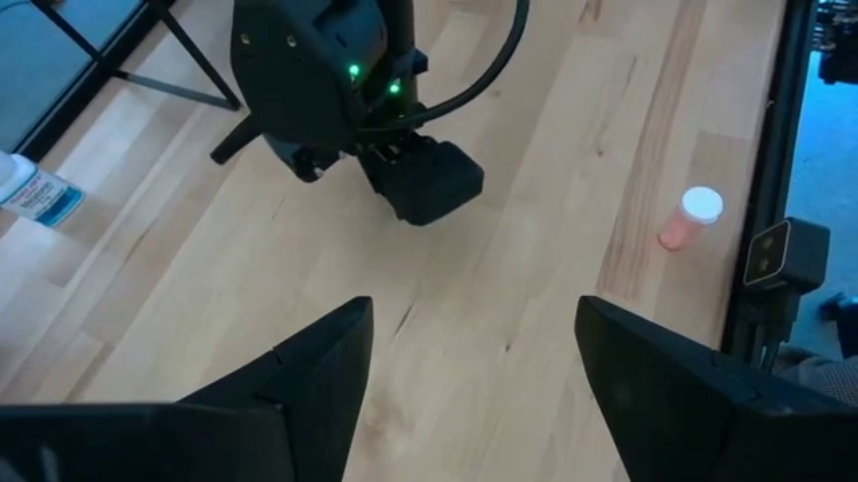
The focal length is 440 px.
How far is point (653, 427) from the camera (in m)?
0.073
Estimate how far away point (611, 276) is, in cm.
35.6
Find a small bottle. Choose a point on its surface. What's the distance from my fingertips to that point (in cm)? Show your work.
Where the fingertips would meet: pixel (473, 320), depth: about 11.0 cm
Small bottle: pixel (699, 212), depth: about 30.3 cm
Ahead = object depth - fingertip depth = 30.3 - 11.0 = 19.3 cm
Right of the fingertips: about 17.7 cm
Down from the fingertips: about -4.2 cm
Distance = sqrt(ahead^2 + right^2 + down^2) = sqrt(19.3^2 + 17.7^2 + (-4.2)^2) = 26.5 cm
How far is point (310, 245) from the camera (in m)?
0.407
